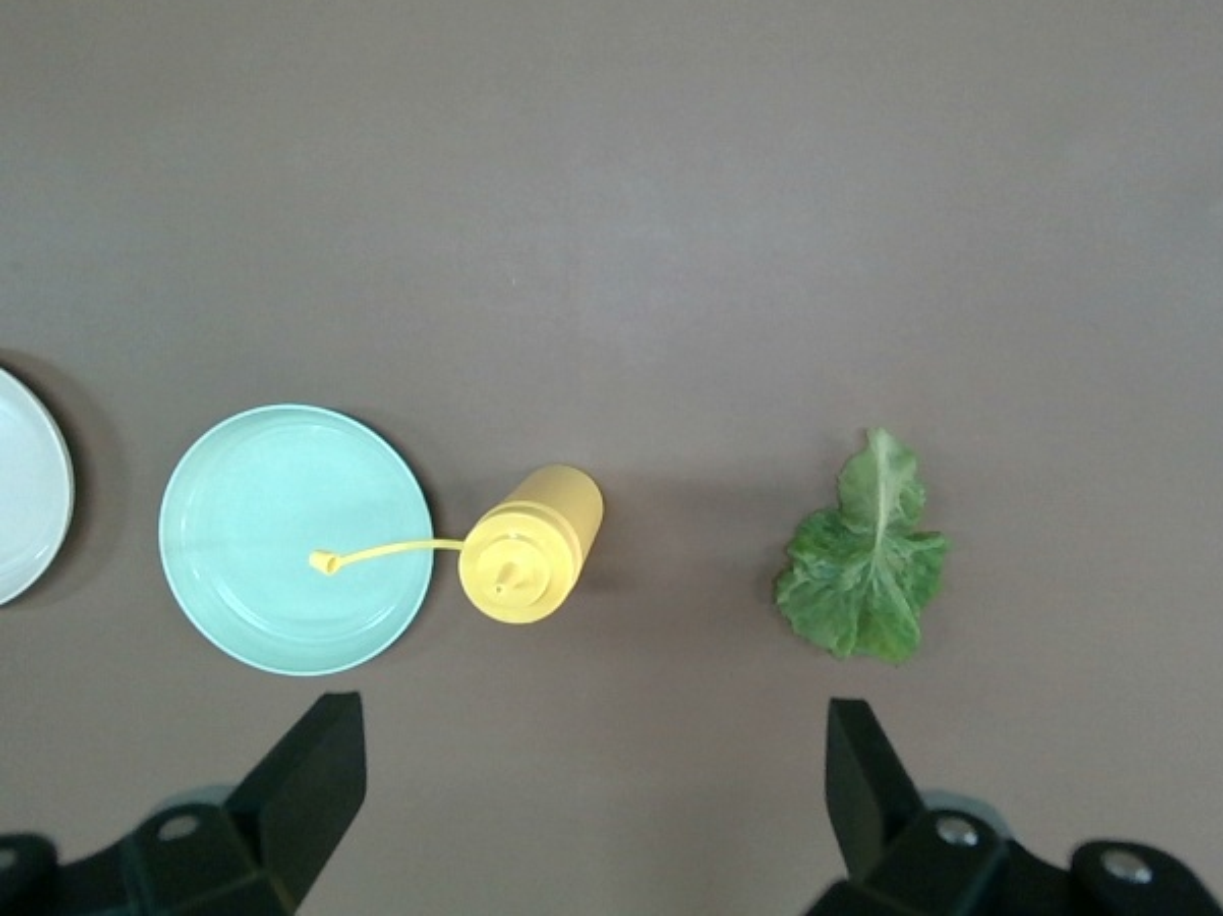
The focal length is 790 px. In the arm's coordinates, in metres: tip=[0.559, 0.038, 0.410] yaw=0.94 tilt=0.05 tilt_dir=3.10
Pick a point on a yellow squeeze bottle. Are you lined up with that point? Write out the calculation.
Yellow squeeze bottle: at (526, 550)
Going straight down, the gripper lands at: (650, 468)
Error right in the image ≈ -0.060 m
Error up in the image ≈ -0.020 m
Image right, in the arm's axes = (cos(yaw), sin(yaw)) = (cos(0.94), sin(0.94)) = (0.590, 0.808)
Image up, in the arm's axes = (-sin(yaw), cos(yaw)) = (-0.808, 0.590)
Move = error right × image right + error up × image up = -0.060 × (0.590, 0.808) + (-0.020) × (-0.808, 0.590) = (-0.019, -0.060) m
Goal = tip + move = (0.559, 0.038) + (-0.019, -0.060) = (0.540, -0.022) m
Distance to move = √((-0.019)² + (-0.060)²) = 0.063 m
Lined up (within 0.02 m)? 0.063 ≥ 0.02, so no
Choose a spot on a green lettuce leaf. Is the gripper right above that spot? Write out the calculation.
Green lettuce leaf: at (857, 585)
Going straight down, the gripper lands at: (650, 468)
Error right in the image ≈ 0.147 m
Error up in the image ≈ -0.084 m
Image right, in the arm's axes = (cos(yaw), sin(yaw)) = (cos(0.94), sin(0.94)) = (0.590, 0.808)
Image up, in the arm's axes = (-sin(yaw), cos(yaw)) = (-0.808, 0.590)
Move = error right × image right + error up × image up = 0.147 × (0.590, 0.808) + (-0.084) × (-0.808, 0.590) = (0.155, 0.069) m
Goal = tip + move = (0.559, 0.038) + (0.155, 0.069) = (0.714, 0.107) m
Distance to move = √(0.155² + 0.069²) = 0.170 m
Lined up (within 0.02 m)? 0.170 ≥ 0.02, so no
